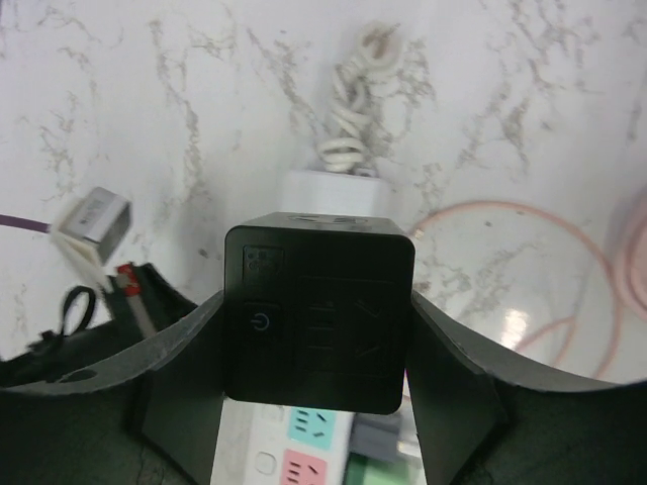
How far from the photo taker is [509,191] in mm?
281

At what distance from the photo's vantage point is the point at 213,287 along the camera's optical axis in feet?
1.141

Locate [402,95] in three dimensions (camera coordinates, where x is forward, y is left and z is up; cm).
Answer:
(30.0, -6.2, 11.3)

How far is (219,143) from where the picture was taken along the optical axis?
0.343 meters

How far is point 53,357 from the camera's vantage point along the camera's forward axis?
0.213 meters

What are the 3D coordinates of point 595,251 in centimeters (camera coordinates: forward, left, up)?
(26.7, -18.7, -0.5)

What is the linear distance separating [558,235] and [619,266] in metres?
0.042

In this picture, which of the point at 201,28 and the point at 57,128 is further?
the point at 57,128

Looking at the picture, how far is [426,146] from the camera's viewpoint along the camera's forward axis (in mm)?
296

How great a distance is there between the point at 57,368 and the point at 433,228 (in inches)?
9.98

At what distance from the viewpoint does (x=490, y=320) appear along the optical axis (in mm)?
286

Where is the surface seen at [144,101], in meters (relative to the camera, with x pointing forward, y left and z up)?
(0.363, 0.165, 0.131)

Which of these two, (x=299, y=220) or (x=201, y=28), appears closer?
(x=299, y=220)

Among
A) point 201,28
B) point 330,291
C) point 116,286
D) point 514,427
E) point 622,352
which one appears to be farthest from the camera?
point 201,28

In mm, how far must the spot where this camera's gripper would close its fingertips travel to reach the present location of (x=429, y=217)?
174

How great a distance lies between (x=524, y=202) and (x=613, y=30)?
0.411 ft

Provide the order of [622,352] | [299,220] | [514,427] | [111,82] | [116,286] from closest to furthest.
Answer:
1. [514,427]
2. [299,220]
3. [116,286]
4. [622,352]
5. [111,82]

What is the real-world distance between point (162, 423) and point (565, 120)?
302mm

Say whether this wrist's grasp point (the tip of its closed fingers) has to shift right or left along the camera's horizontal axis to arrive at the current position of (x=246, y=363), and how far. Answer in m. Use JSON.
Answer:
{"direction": "left", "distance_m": 0.022}

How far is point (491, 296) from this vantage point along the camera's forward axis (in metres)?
0.286

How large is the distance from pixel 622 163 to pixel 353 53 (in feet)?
0.676

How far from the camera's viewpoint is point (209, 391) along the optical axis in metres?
0.112

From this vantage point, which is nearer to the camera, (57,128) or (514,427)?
(514,427)

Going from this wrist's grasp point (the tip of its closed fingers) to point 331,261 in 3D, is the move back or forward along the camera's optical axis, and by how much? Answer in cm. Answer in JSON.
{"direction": "back", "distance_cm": 2.9}

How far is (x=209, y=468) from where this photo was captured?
0.111 meters

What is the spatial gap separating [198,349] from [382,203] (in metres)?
0.227

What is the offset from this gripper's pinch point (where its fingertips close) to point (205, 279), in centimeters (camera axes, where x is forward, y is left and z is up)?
(20.1, 10.1, -1.1)
